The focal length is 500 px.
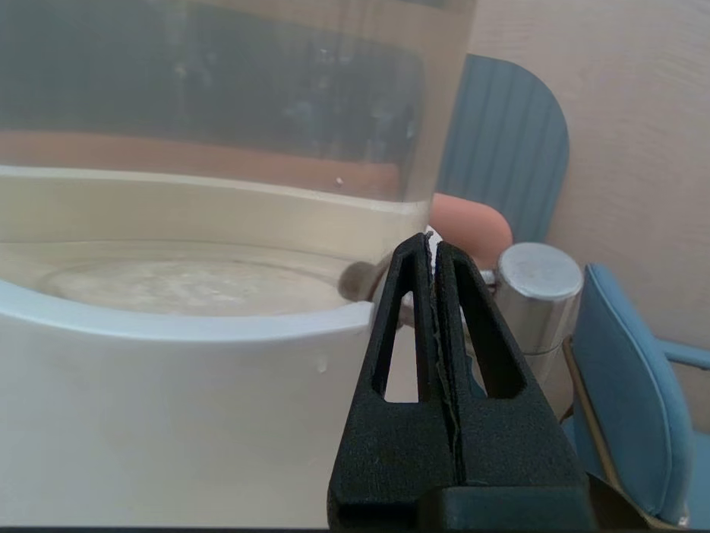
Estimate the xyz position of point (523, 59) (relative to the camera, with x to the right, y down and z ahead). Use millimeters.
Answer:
(324, -396, 940)

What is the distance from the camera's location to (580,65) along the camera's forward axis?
0.918 metres

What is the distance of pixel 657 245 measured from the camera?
100.0 centimetres

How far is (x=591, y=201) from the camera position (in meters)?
1.002

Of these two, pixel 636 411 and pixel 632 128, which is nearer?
pixel 636 411

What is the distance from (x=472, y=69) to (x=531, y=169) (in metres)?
0.229

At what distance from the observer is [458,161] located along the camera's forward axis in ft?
3.381

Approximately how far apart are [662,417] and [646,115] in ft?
1.951

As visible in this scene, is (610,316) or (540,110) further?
(540,110)

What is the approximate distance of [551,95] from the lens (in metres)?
0.943

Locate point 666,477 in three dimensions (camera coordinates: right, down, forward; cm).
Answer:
(40.1, 27.2, 61.2)

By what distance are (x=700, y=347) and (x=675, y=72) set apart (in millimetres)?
590

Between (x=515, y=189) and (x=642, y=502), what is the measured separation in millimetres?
609

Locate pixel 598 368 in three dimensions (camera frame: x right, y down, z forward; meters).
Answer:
(0.394, 0.164, 0.778)

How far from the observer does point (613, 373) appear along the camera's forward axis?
0.726 meters

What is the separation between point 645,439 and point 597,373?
0.153 metres

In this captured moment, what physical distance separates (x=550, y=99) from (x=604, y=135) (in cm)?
12.9

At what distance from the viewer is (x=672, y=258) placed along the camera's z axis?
3.290 feet

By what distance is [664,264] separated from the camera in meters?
1.011

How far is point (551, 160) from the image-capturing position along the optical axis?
98.1 cm
